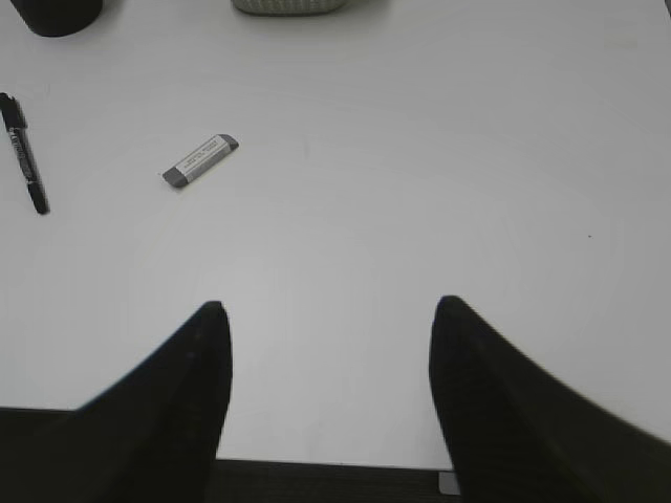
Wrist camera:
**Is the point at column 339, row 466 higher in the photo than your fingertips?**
No

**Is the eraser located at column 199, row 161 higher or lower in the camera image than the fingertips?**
Higher

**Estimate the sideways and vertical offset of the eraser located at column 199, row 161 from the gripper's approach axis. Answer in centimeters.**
10.0 centimeters to the left, 4.5 centimeters down

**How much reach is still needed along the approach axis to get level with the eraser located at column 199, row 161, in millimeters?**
Around 298 millimeters

